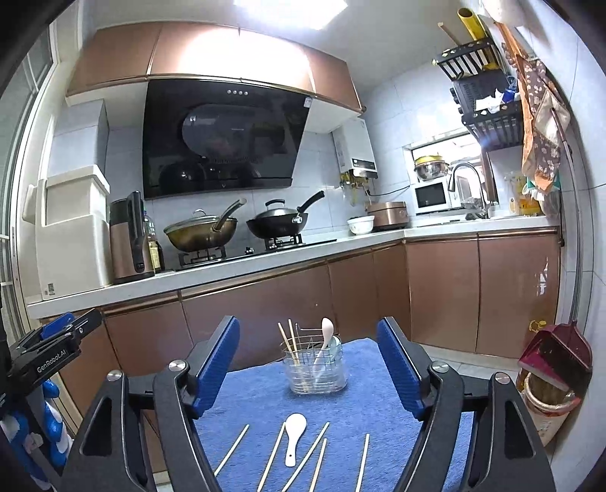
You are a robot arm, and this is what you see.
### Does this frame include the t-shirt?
no

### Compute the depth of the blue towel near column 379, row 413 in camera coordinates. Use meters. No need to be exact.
0.39 meters or so.

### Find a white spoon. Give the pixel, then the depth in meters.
column 326, row 335, 0.52 meters

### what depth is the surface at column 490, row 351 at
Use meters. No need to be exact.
I'd say 0.88 meters.

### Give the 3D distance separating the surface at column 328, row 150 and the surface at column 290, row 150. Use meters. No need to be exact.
Roughly 0.55 meters in a straight line.

